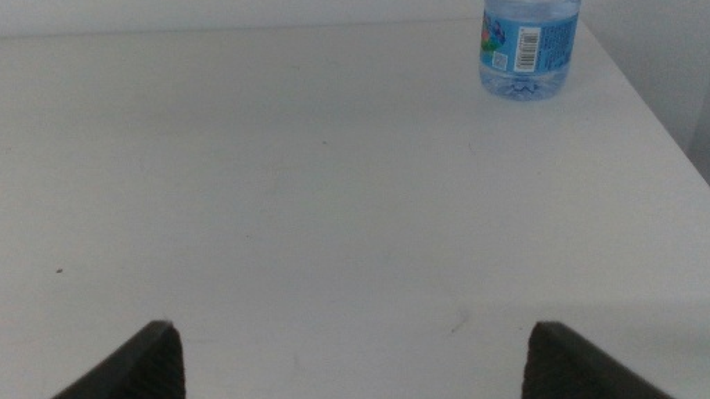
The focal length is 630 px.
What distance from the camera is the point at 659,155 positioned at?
1.366 feet

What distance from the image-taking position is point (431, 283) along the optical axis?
32.6 cm

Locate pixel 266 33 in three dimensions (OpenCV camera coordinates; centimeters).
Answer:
(-8.6, -16.1, 60.6)

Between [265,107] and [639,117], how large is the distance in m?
0.272

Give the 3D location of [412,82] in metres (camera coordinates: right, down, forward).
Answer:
(0.047, -0.095, 0.514)

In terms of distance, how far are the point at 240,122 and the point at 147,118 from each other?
0.245ft

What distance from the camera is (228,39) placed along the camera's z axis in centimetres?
59.9

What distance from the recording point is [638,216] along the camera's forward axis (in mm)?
365

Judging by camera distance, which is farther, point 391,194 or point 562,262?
point 391,194

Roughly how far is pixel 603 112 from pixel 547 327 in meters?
0.389

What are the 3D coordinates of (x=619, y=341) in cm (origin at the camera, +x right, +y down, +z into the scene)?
(11.9, 6.4, 29.3)

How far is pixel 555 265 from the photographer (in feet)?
1.100

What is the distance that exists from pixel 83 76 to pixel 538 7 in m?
0.377

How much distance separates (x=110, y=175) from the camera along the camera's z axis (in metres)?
0.414

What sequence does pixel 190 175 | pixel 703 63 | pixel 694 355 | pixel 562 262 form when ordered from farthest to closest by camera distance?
pixel 703 63 → pixel 190 175 → pixel 562 262 → pixel 694 355

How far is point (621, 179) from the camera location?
39.6 cm

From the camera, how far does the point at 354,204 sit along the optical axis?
0.382 meters

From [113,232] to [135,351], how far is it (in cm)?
28.9

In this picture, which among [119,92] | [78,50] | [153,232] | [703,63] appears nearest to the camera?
[153,232]

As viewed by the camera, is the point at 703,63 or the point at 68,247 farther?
the point at 703,63

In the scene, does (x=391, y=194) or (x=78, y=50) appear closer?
(x=391, y=194)

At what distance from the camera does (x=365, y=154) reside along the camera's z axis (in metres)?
0.427

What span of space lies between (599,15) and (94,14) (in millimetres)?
492
